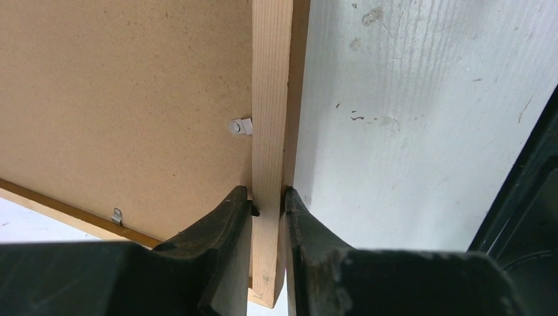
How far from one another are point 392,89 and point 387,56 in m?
0.021

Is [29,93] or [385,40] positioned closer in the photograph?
[385,40]

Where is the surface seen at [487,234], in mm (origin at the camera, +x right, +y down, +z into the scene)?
(170, 59, 228)

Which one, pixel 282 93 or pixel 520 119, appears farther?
pixel 520 119

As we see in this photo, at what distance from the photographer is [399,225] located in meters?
0.239

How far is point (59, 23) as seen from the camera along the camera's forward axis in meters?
0.154

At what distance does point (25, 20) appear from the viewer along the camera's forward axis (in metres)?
0.165

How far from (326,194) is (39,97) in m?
0.217

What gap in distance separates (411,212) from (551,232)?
0.097 metres

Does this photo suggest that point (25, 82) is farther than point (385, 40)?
Yes

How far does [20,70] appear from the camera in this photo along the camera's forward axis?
0.603ft

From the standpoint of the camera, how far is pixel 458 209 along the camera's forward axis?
220 millimetres

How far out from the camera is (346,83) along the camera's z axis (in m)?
0.183

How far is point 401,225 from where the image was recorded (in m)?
0.239

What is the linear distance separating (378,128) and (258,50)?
11.8cm

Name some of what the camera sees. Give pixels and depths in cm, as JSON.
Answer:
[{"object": "small metal clip", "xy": [241, 127], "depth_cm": 14.0}]

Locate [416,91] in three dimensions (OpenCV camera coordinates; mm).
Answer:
(87, -44, 178)

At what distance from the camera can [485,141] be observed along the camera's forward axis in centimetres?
18.7
